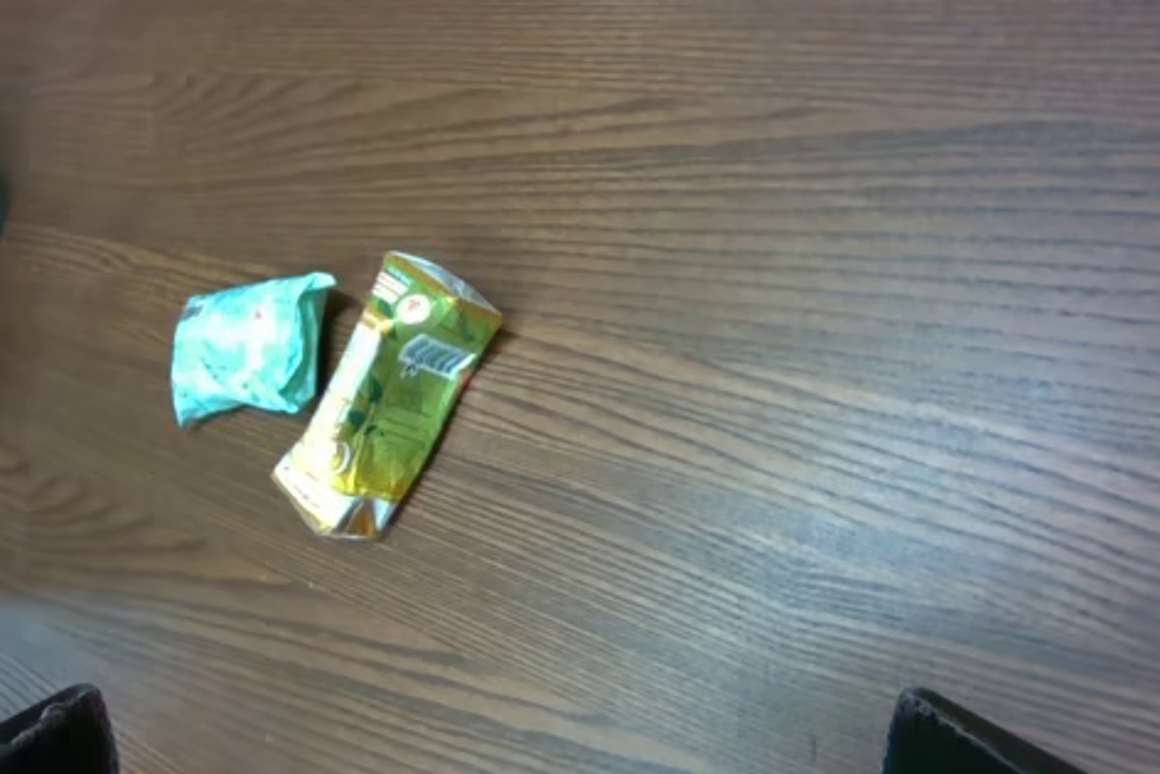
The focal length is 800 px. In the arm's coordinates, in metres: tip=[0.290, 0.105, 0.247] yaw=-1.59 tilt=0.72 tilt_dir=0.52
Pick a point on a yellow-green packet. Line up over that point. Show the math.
Yellow-green packet: pixel (345, 475)
Spot straight below the gripper: (753, 623)
Error right in the picture ≈ -0.172 m
Error up in the picture ≈ 0.063 m
Picture right, in the arm's axes = (cos(yaw), sin(yaw)) = (cos(-1.59), sin(-1.59)) = (-0.019, -1.000)
Picture up, in the arm's axes = (-sin(yaw), cos(yaw)) = (1.000, -0.019)
Move = error right * picture right + error up * picture up = -0.172 * (-0.019, -1.000) + 0.063 * (1.000, -0.019) = (0.066, 0.171) m
New position = tip + move = (0.290, 0.105) + (0.066, 0.171) = (0.356, 0.276) m
Distance to move = sqrt(0.066^2 + 0.171^2) = 0.183 m
Lined up to begin with (within 0.02 m)? 0.183 >= 0.02, so no
